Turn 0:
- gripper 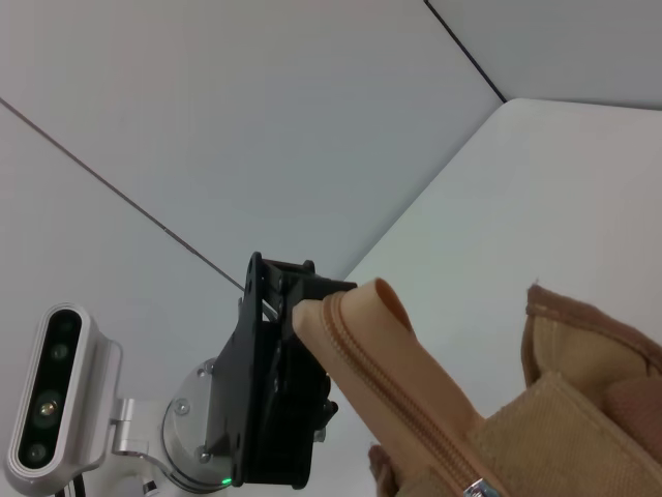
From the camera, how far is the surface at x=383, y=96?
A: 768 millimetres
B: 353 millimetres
A: 768 millimetres
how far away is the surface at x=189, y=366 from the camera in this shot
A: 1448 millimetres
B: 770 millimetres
B: 770 millimetres
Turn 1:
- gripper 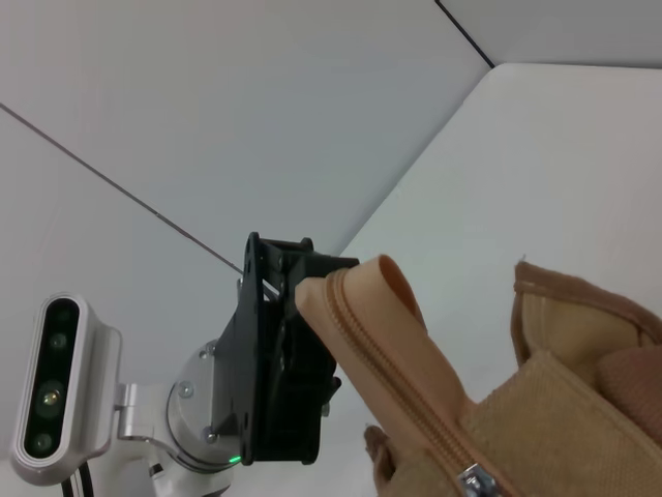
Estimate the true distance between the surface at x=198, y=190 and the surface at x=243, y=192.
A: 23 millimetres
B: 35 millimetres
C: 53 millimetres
C: 53 millimetres
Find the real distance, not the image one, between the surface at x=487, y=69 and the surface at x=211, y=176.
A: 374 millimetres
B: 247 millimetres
A: 374 millimetres
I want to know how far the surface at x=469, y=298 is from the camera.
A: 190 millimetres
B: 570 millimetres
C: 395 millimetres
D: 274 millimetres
B: 570 millimetres
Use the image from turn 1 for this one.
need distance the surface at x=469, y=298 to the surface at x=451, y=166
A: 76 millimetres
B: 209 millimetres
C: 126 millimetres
B: 209 millimetres
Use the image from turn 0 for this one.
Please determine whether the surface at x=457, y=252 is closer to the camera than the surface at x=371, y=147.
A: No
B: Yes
B: Yes
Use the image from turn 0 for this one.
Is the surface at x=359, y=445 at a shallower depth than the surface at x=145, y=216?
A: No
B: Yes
B: Yes
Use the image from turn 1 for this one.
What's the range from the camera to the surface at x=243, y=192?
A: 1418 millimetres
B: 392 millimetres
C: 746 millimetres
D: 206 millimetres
C: 746 millimetres
